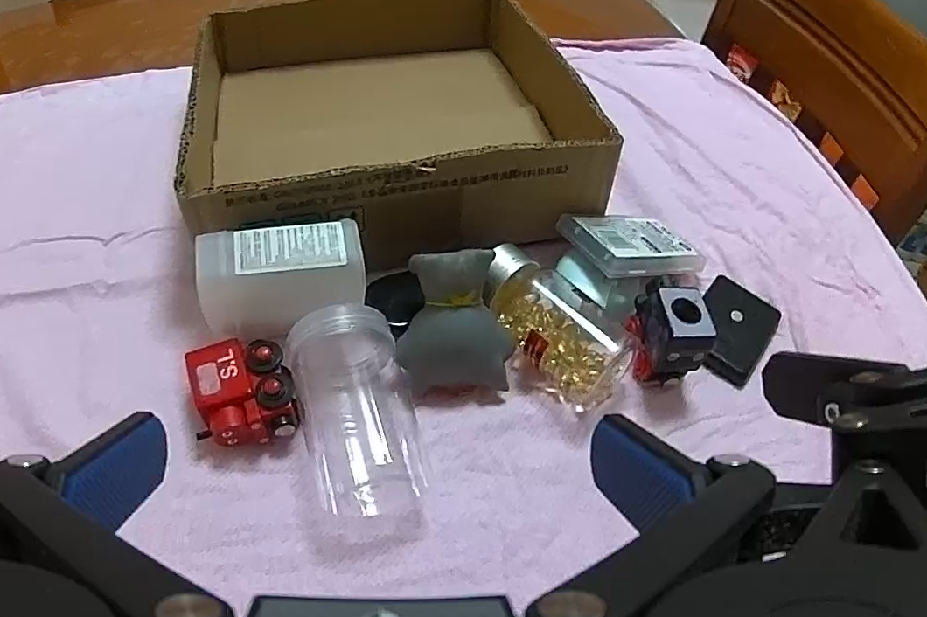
Input: Where, right or left, would the pink cloth at (x=49, y=318) be in a top-bottom flipped copy of the picture?
Output: Left
Input: Which half of the photo could be discarded by mistake without losing the part of the pink cloth at (x=49, y=318), left or right?
Output: Right
